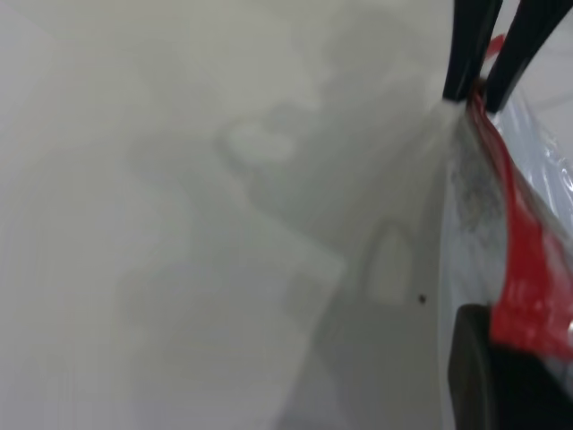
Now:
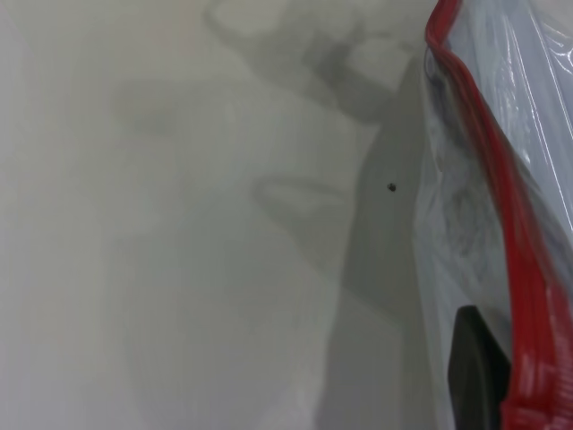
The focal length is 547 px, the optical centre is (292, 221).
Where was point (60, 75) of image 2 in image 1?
[134, 127]
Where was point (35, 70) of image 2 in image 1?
[112, 117]
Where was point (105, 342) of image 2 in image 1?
[119, 391]
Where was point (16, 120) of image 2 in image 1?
[84, 159]
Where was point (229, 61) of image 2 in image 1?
[290, 146]
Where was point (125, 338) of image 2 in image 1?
[140, 391]
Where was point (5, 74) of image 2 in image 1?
[83, 116]
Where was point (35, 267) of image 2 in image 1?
[69, 302]
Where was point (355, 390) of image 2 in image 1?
out of view
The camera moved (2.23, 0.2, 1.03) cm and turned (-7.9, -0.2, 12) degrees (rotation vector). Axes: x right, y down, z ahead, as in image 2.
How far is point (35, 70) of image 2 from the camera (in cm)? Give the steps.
Same point in image 1: (112, 117)
Lens distortion: small
Without the rotation = (112, 117) rotated by (7.9, 0.2, -12) degrees = (82, 78)
Parallax in x = 82 − 35 = 47 px
Pixels from centre = 82 − 292 = -210 px
Depth = (focal length × move right − pixels from centre × move ahead) / parallax = (547 × 2.23 − (-210) × 1.03) / 47 = (1219.81 − (-216.3)) / 47 = 1436.11 / 47 = 30.6 cm
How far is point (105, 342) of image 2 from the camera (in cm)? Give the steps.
Same point in image 1: (119, 391)
Lens distortion: small
Without the rotation = (119, 391) rotated by (7.9, 0.2, -12) degrees = (157, 342)
Parallax in x = 157 − 105 = 52 px
Pixels from centre = 157 − 292 = -135 px
Depth = (focal length × move right − pixels from centre × move ahead) / parallax = (547 × 2.23 − (-135) × 1.03) / 52 = (1219.81 − (-139.05)) / 52 = 1358.86 / 52 = 26.1 cm
